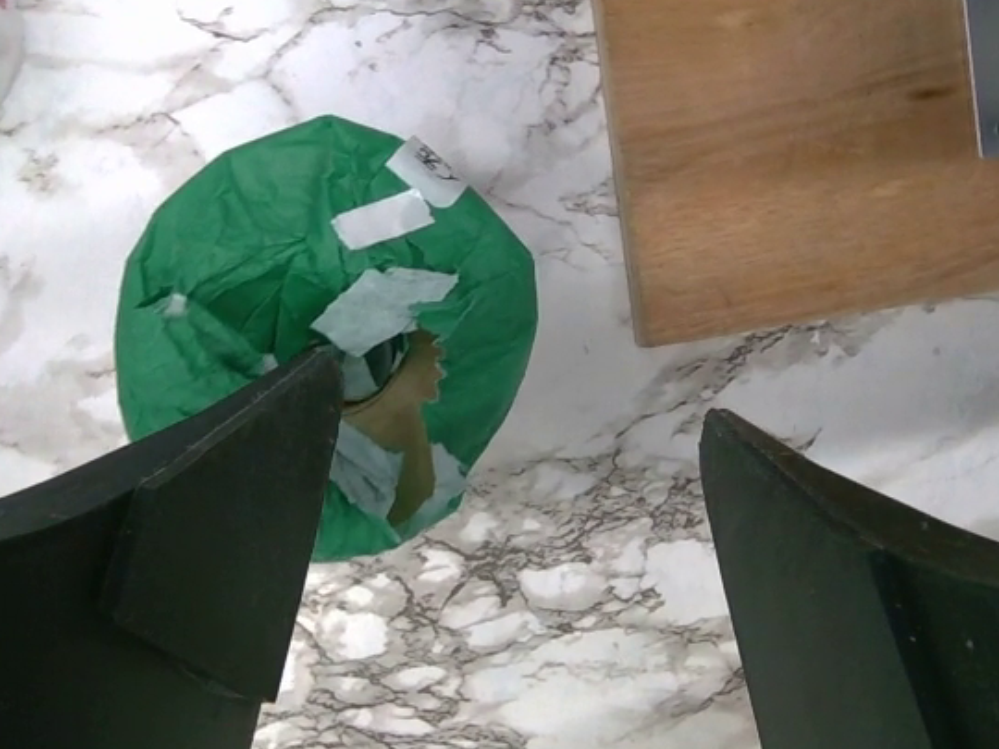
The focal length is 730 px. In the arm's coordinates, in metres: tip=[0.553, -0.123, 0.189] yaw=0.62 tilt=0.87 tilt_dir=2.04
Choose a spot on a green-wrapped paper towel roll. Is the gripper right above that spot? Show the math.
Green-wrapped paper towel roll: at (332, 233)
Going straight down, the gripper lands at: (486, 407)
Gap right in the image ≈ -0.038 m
Gap up in the image ≈ 0.043 m
Image right, in the arm's axes = (cos(yaw), sin(yaw)) = (cos(0.62), sin(0.62)) = (0.814, 0.581)
Image up, in the arm's axes = (-sin(yaw), cos(yaw)) = (-0.581, 0.814)
Move = gap right * image right + gap up * image up = -0.038 * (0.814, 0.581) + 0.043 * (-0.581, 0.814) = (-0.056, 0.013) m
Goal = tip + move = (0.553, -0.123) + (-0.056, 0.013) = (0.497, -0.110) m
Distance to move = sqrt((-0.056)^2 + 0.013^2) = 0.057 m
Lined up (within 0.02 m)? 0.057 >= 0.02, so no
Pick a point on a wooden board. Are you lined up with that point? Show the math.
Wooden board: at (803, 178)
Going straight down, the gripper lands at: (486, 407)
Gap right in the image ≈ 0.153 m
Gap up in the image ≈ 0.086 m
Image right, in the arm's axes = (cos(yaw), sin(yaw)) = (cos(0.62), sin(0.62)) = (0.814, 0.581)
Image up, in the arm's axes = (-sin(yaw), cos(yaw)) = (-0.581, 0.814)
Move = gap right * image right + gap up * image up = 0.153 * (0.814, 0.581) + 0.086 * (-0.581, 0.814) = (0.075, 0.159) m
Goal = tip + move = (0.553, -0.123) + (0.075, 0.159) = (0.628, 0.036) m
Distance to move = sqrt(0.075^2 + 0.159^2) = 0.176 m
Lined up (within 0.02 m)? 0.176 >= 0.02, so no
